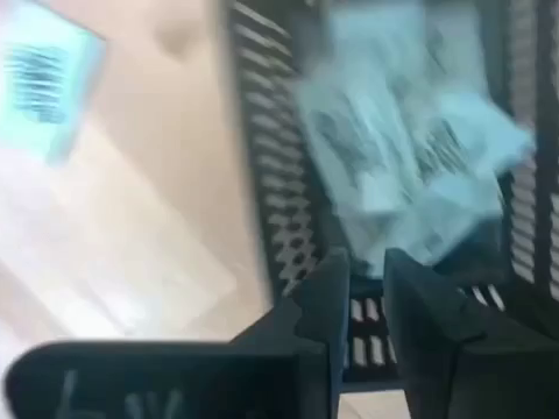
Is the black slotted bin at <553, 40> less than 5 centimeters away from the gripper tips or not? Write 1 for yes and 0 for no.
0
